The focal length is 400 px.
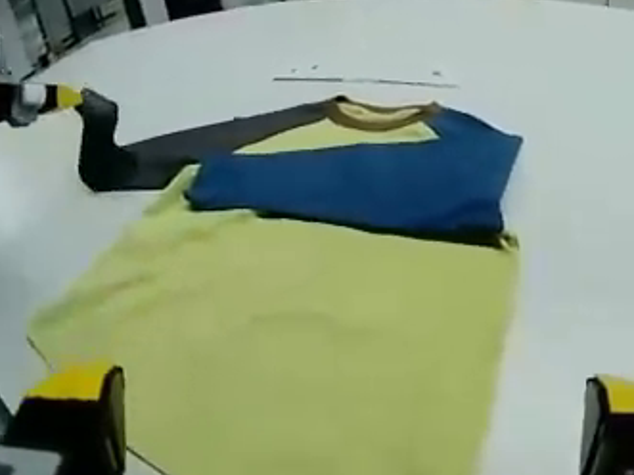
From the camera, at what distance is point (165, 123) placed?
57.0cm

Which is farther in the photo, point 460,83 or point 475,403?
point 460,83

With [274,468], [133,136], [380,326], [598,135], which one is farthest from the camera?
[133,136]

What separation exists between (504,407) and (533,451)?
3.2 centimetres

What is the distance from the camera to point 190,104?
60.4 cm

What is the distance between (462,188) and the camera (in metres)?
0.320

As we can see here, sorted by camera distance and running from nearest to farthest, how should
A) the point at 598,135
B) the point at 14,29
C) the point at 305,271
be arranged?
the point at 305,271
the point at 598,135
the point at 14,29

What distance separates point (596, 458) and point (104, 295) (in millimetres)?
360

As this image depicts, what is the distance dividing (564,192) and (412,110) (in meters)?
0.201

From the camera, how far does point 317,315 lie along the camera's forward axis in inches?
10.73

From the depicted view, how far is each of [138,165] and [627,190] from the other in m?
0.550

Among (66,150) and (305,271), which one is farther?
(66,150)

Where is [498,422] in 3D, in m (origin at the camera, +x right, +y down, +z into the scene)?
(0.097, 0.105, 0.190)

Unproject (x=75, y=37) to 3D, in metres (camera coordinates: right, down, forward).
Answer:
(-3.602, -2.762, 4.591)

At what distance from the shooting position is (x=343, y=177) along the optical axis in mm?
370

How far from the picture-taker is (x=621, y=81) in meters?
0.419

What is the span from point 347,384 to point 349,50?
1.912 ft

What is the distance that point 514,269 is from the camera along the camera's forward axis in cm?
26.0

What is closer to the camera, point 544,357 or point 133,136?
point 544,357

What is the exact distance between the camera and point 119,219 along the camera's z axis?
1.337 feet

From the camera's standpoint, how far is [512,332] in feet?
0.747

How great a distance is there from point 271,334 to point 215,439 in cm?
8.2

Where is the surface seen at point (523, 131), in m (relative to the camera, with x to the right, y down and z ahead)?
(0.219, -0.109, 0.378)
